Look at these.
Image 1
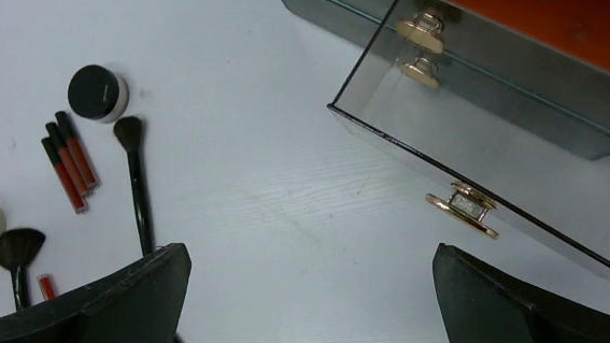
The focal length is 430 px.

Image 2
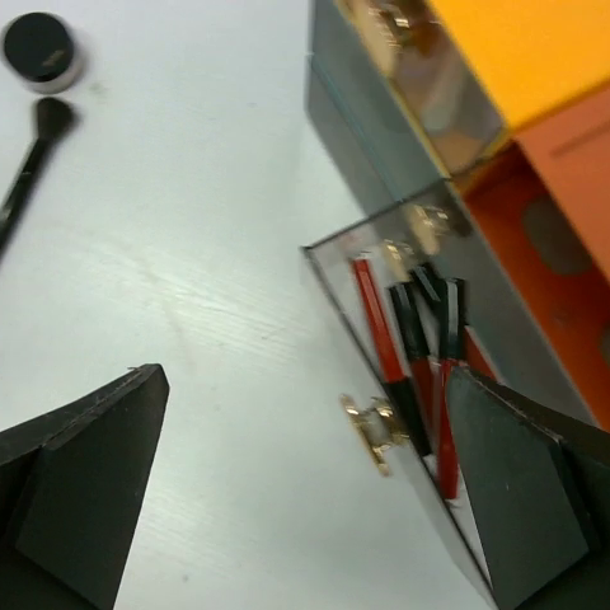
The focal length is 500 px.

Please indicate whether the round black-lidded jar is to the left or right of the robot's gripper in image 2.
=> left
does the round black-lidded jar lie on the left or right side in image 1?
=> left
